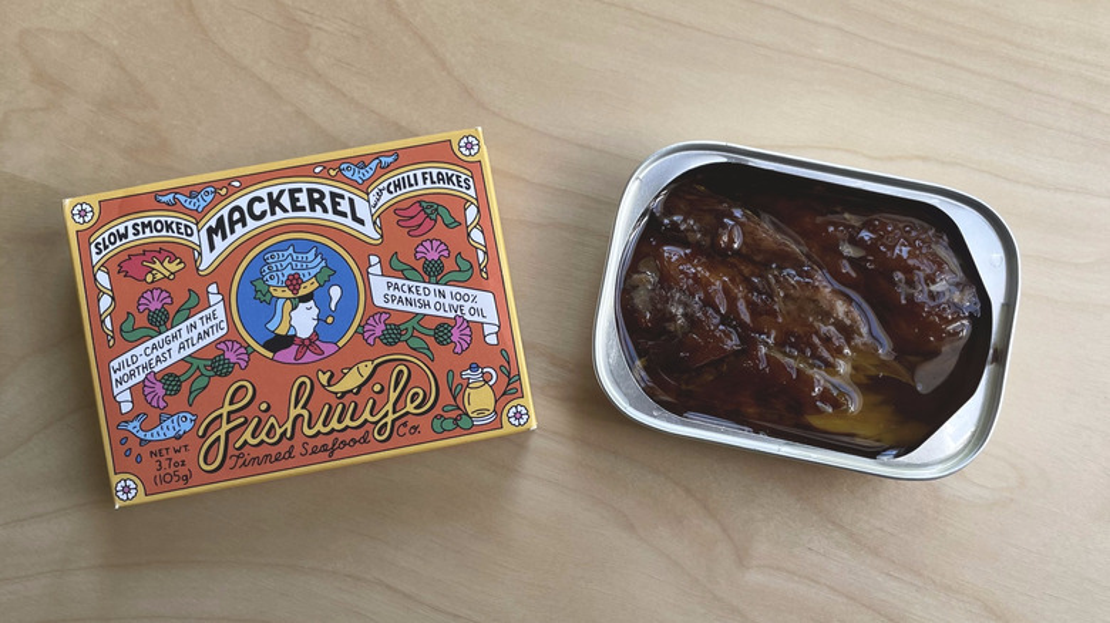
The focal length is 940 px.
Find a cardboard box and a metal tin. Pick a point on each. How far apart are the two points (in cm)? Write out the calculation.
Cardboard box: pixel (296, 316), depth: about 23.8 cm
Metal tin: pixel (944, 199), depth: about 24.3 cm
Difference across the image: about 16.9 cm
Depth difference = 24.3 - 23.8 = 0.5 cm
Straight-line distance = sqrt(difference across the image^2 + depth difference^2) = sqrt(16.9^2 + 0.5^2) = 16.9 cm
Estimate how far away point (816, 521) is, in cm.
25.9
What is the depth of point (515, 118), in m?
0.26
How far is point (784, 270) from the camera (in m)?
0.24
